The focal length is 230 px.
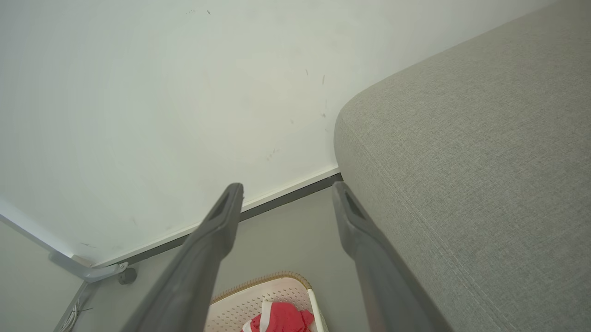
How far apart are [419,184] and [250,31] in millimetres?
497

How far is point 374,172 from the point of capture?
1.056 feet

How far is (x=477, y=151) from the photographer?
224mm

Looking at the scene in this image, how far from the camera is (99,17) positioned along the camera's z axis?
0.454 meters

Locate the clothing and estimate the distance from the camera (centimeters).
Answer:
(280,317), 45.9 centimeters

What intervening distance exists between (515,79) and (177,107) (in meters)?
0.674

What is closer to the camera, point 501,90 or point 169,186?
point 501,90

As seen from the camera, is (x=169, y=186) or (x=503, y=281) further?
(x=169, y=186)

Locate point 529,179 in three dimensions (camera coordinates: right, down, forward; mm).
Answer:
(198, -4, 180)

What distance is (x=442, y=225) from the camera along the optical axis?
0.212 meters

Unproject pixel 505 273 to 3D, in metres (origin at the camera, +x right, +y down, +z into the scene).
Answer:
(0.158, 0.067, 0.160)

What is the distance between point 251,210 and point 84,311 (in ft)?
2.602

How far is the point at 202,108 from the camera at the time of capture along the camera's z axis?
593 mm

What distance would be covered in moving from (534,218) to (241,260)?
2.306 feet

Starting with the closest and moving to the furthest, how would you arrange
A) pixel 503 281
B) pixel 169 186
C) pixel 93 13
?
pixel 503 281 < pixel 93 13 < pixel 169 186

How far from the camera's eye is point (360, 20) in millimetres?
506

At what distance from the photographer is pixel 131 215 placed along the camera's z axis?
782 millimetres

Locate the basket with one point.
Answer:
(240, 304)

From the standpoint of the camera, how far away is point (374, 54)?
0.552 m
